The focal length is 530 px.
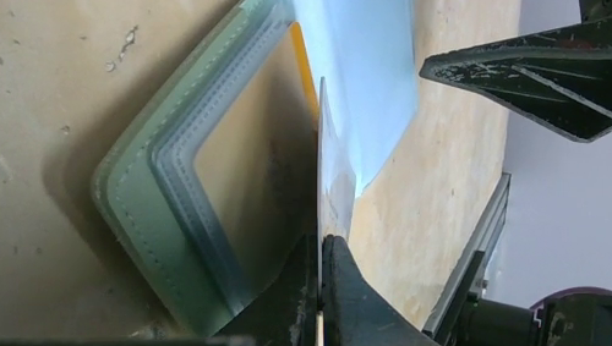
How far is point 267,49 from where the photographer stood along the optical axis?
125 mm

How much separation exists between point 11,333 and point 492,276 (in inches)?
26.71

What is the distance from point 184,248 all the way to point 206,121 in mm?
27

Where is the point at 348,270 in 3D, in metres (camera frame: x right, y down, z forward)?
(0.009, 0.021, 0.112)

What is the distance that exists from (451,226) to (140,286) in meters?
0.339

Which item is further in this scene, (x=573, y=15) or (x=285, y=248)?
(x=573, y=15)

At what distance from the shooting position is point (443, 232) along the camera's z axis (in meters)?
0.393

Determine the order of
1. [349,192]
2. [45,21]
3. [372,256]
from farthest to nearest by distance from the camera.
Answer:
[372,256]
[349,192]
[45,21]

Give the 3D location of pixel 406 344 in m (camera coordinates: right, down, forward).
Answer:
(0.015, 0.025, 0.076)

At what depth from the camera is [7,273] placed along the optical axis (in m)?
0.087

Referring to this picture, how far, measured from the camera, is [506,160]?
0.727 meters

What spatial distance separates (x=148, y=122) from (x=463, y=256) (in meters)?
0.439

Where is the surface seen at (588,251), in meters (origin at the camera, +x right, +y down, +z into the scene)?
(0.389, 0.108, 0.713)

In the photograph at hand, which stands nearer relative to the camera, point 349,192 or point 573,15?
point 349,192

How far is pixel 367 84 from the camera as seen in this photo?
0.606 ft

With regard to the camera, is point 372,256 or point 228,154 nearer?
point 228,154

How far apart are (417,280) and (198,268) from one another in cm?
25.4

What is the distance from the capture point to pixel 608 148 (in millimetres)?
660

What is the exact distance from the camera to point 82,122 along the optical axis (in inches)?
3.75

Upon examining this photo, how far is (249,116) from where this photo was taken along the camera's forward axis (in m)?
0.122

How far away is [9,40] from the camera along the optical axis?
81 millimetres

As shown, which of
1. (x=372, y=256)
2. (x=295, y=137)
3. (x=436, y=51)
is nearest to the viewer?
(x=295, y=137)
